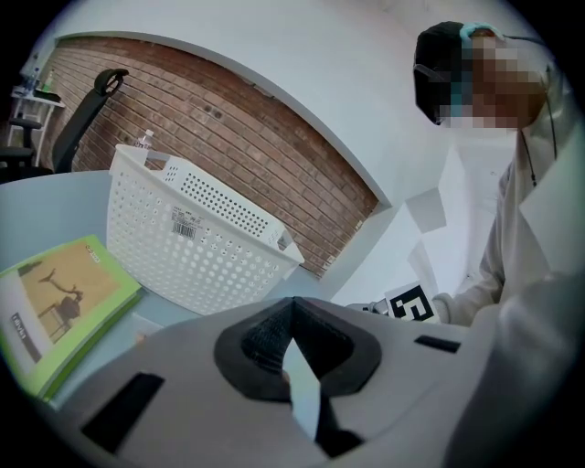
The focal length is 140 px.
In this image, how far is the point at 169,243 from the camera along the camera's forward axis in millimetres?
157

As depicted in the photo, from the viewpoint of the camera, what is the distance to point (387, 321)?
57 millimetres

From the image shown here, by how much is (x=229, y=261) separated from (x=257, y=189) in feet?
1.841

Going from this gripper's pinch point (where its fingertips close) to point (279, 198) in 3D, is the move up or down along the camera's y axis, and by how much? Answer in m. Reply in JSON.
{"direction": "up", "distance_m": 0.227}

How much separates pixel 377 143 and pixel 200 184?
0.845m

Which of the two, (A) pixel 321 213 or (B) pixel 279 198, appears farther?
(A) pixel 321 213

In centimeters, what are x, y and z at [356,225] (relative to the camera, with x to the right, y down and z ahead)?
(44.0, -4.1, 90.2)

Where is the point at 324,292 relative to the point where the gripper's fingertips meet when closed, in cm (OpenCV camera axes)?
(19.8, 35.6, 75.7)

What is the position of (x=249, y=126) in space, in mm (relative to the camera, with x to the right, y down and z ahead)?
(-217, -515, 564)

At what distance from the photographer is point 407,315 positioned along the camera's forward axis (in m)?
0.133

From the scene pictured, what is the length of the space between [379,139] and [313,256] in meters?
0.808

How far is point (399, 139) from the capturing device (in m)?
0.625

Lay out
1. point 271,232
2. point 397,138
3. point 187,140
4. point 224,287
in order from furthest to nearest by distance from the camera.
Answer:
point 397,138 > point 187,140 > point 271,232 > point 224,287

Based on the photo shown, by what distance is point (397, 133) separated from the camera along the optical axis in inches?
24.03

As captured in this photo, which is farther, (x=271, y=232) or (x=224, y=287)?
(x=271, y=232)

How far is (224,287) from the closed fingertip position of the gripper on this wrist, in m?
0.158

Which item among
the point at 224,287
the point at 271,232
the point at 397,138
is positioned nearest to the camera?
the point at 224,287

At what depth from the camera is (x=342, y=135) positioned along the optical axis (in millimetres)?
553

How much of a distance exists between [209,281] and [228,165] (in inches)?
23.75

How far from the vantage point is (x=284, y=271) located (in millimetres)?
212

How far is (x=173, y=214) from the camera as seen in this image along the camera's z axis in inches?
5.66

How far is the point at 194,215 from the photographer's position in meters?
0.150

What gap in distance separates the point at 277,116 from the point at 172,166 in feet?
1.867

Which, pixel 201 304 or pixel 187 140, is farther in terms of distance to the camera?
pixel 187 140

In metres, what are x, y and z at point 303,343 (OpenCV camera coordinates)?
(0.008, 0.084, 0.087)

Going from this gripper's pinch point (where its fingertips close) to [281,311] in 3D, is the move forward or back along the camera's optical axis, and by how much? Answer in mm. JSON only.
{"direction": "back", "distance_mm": 20}

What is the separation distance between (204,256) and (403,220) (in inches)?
39.96
